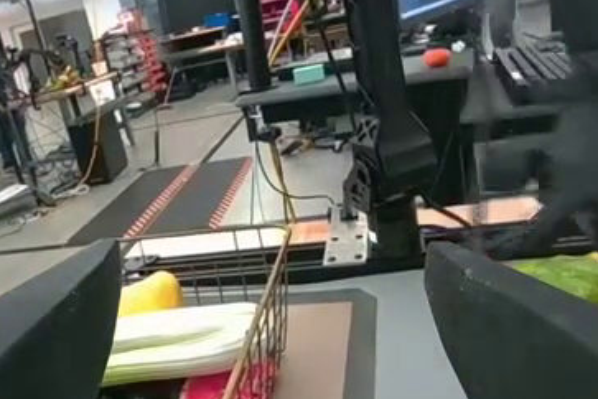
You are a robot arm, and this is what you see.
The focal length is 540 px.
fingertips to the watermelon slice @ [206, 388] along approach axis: 24 cm.
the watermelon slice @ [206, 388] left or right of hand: Left.
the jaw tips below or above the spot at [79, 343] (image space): Above.
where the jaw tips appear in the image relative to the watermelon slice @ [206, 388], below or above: Above.
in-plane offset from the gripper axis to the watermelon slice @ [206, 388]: 3 cm left, 25 cm down.
